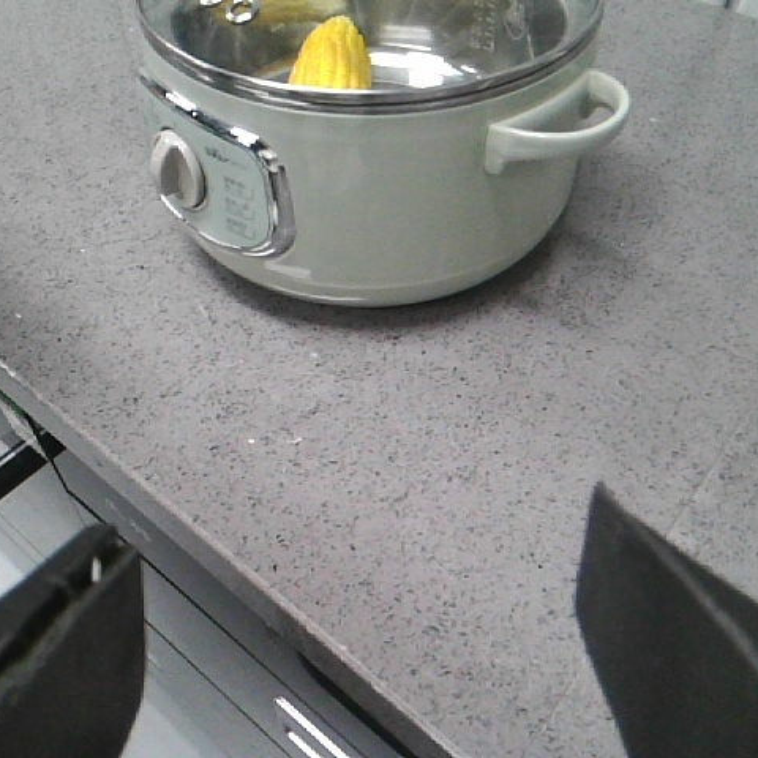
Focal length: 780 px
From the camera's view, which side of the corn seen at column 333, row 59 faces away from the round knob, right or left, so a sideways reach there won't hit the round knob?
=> Right.
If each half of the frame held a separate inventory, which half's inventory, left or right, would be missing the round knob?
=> Right.
